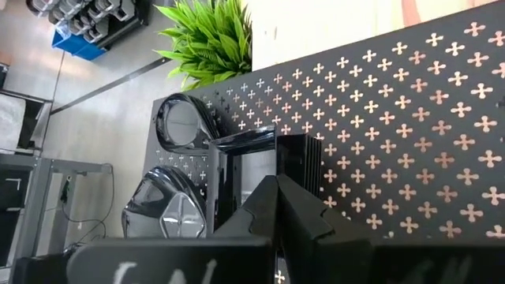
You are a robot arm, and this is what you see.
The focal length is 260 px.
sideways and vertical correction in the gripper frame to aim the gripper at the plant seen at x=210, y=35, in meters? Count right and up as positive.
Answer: (-0.056, 0.071)
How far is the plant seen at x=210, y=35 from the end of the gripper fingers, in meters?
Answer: 0.210
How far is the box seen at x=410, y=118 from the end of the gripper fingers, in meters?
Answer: 0.086
